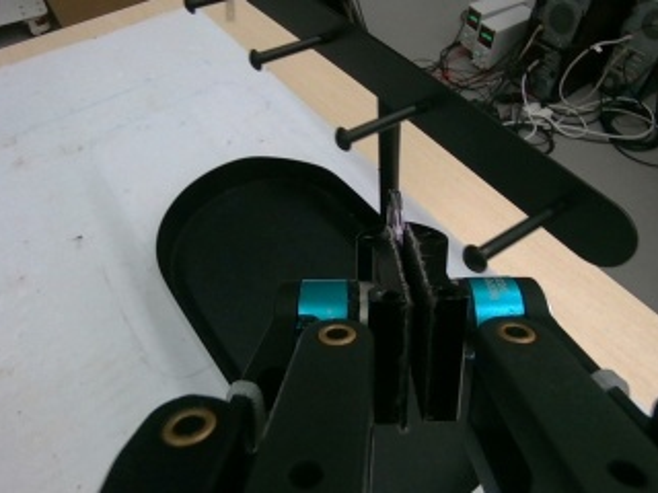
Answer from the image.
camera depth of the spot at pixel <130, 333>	32.9cm
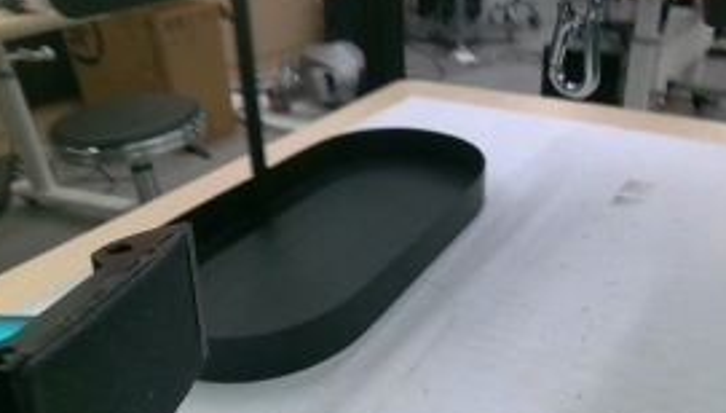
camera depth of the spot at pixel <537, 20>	359.2cm
